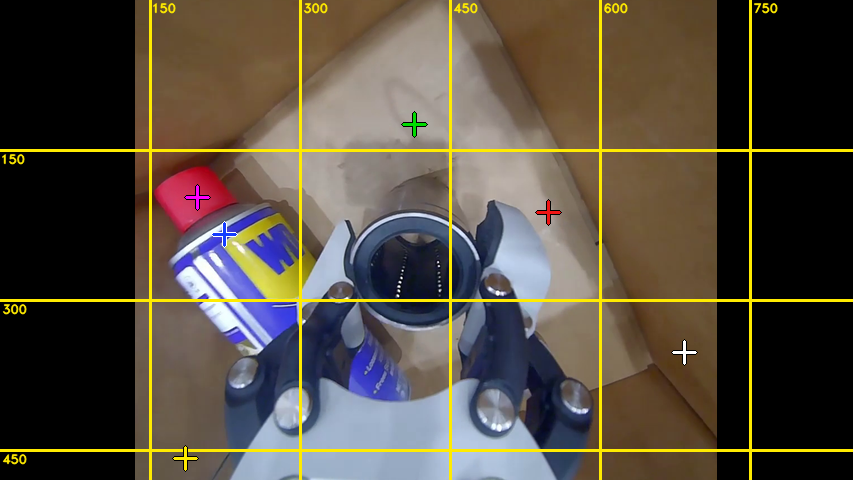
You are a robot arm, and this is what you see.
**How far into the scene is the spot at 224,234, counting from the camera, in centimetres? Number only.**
12.3

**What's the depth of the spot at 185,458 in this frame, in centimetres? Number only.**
10.9

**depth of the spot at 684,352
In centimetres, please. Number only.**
13.8

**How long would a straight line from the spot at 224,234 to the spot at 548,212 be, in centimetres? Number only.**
17.8

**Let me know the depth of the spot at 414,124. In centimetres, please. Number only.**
15.1

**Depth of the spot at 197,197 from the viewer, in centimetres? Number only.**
13.0

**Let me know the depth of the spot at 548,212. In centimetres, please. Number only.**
16.5

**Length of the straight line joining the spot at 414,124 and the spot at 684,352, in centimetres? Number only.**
18.9

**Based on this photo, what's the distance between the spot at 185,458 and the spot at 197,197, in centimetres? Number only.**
12.6

